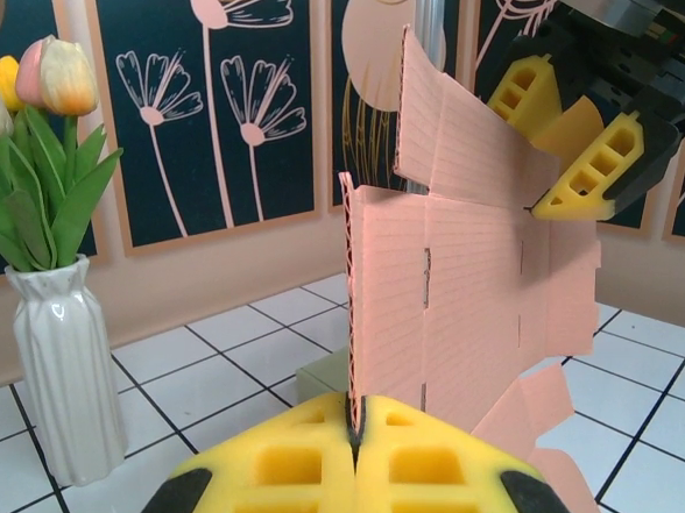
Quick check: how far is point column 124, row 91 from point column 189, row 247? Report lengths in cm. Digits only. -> 21.7
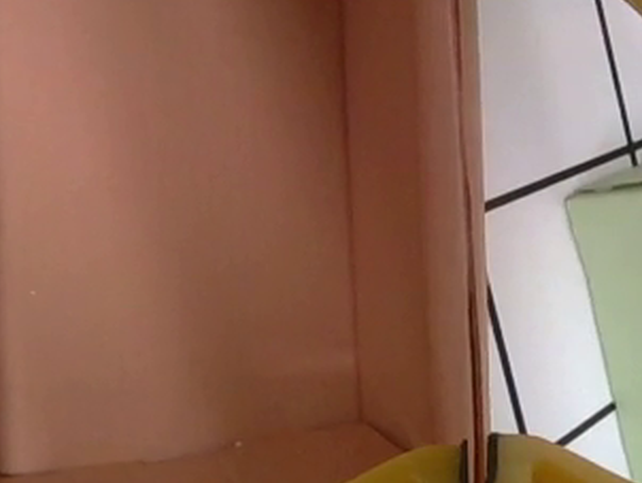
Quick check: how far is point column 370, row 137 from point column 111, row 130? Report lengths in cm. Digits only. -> 6.7
